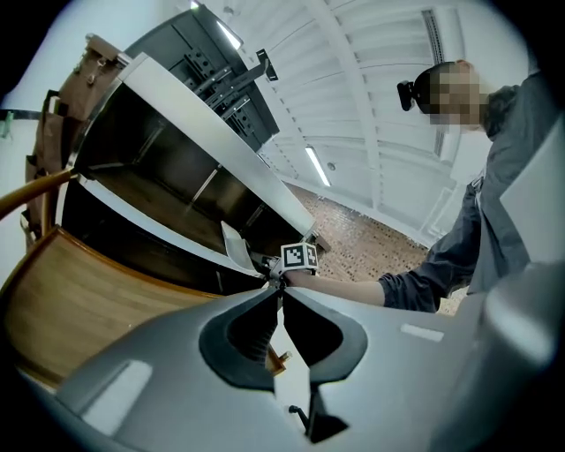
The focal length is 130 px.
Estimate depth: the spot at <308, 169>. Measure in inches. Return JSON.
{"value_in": 161.8}
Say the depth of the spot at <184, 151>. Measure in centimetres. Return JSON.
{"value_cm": 51.4}
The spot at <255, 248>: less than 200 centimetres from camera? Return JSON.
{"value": true}
